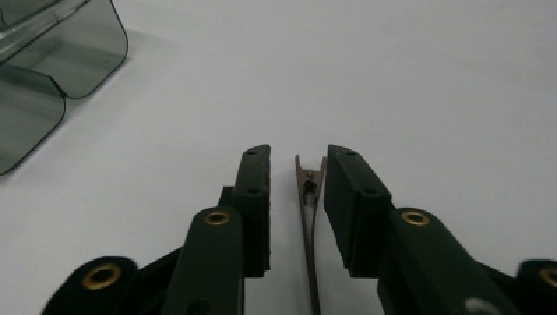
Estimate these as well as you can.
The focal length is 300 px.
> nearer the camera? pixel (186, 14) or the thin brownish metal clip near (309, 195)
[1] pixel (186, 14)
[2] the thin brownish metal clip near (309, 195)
2
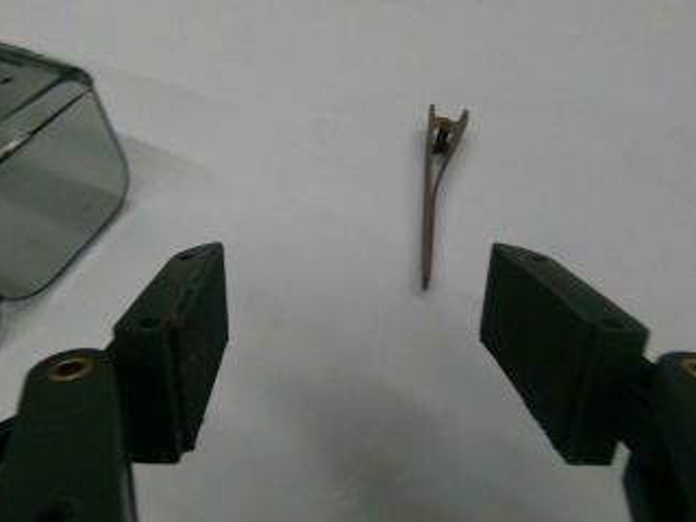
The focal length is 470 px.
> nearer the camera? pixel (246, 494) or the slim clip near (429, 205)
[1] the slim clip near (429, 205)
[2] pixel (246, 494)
2
